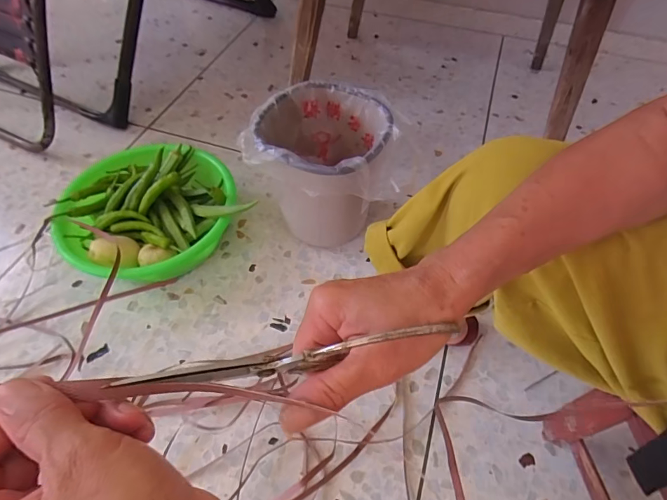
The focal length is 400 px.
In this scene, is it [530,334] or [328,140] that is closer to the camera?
[530,334]

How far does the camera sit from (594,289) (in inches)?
12.72

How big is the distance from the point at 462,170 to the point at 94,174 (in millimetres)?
797

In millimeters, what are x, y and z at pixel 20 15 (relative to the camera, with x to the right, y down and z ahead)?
(-687, -515, 882)

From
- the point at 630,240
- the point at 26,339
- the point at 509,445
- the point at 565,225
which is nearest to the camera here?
the point at 565,225

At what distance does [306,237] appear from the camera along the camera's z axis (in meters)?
0.828

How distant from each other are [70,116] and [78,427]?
4.022 ft

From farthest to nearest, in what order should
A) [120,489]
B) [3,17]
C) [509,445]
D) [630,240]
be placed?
1. [3,17]
2. [509,445]
3. [630,240]
4. [120,489]

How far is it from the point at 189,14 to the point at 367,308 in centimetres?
172.7

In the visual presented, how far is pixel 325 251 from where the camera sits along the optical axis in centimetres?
85.4

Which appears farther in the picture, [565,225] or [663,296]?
[663,296]

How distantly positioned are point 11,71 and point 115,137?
1.649 ft

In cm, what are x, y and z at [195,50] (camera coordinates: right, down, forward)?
(-47.4, -68.7, 136.4)

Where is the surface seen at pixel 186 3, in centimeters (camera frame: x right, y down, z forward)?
(-59.2, -99.4, 159.7)

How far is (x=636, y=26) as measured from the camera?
4.313ft

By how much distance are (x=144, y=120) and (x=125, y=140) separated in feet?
0.307

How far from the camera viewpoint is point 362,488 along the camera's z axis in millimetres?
610

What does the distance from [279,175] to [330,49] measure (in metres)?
0.875

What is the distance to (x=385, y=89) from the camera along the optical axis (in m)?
1.223

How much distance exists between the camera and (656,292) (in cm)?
30.8

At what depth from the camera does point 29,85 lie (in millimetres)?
1192

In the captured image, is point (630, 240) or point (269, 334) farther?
point (269, 334)

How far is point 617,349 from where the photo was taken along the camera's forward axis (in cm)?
33.5
